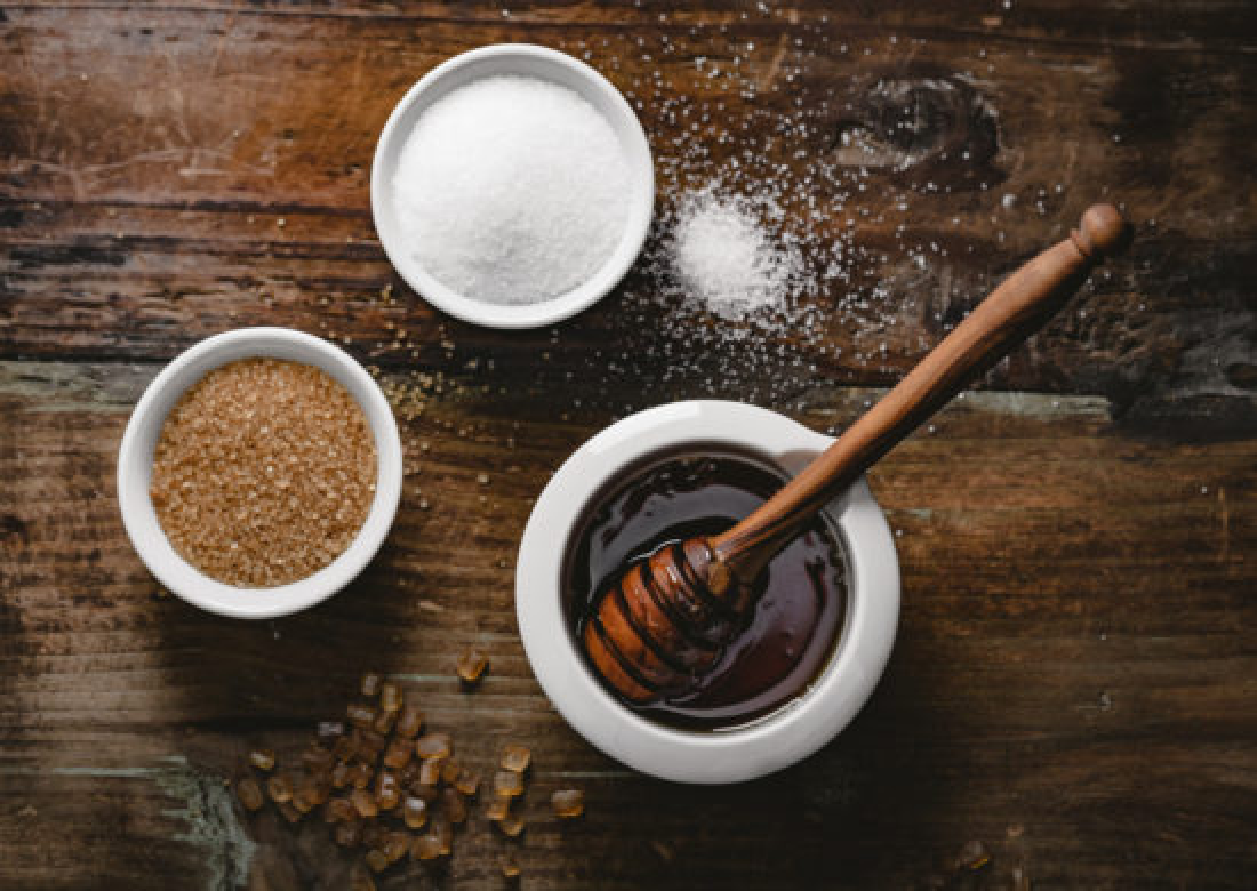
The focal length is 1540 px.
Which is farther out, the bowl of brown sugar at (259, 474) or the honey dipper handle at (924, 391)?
the bowl of brown sugar
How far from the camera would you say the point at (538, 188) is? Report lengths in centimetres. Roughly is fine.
approx. 37 cm
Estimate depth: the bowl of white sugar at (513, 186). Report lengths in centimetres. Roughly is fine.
approx. 37 cm
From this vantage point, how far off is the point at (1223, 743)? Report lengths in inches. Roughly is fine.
approx. 15 in
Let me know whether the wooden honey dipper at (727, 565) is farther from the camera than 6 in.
yes
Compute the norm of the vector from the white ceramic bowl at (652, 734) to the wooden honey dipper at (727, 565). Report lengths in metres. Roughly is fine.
approx. 0.04 m
